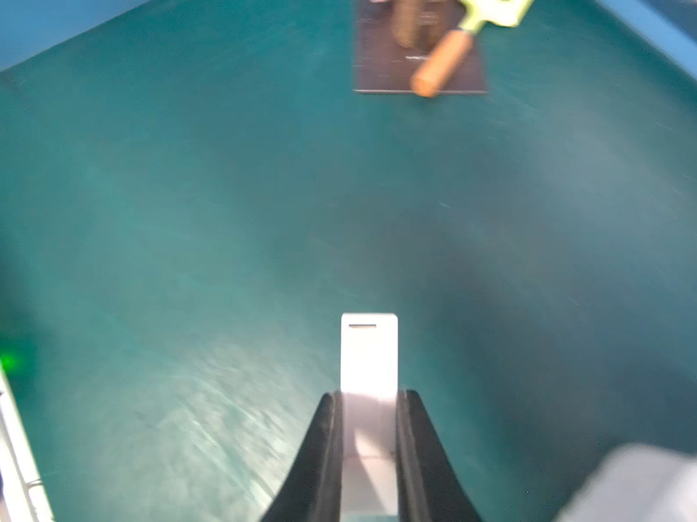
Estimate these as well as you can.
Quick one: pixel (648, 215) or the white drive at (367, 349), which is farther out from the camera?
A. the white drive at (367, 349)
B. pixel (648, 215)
B.
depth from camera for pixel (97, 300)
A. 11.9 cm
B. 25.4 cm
B.
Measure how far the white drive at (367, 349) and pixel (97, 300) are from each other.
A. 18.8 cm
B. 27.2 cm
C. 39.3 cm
B.
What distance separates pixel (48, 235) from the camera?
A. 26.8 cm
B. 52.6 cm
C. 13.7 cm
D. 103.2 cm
A.
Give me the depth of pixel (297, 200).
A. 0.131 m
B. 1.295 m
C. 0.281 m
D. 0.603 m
C.
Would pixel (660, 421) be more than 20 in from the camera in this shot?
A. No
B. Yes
A.
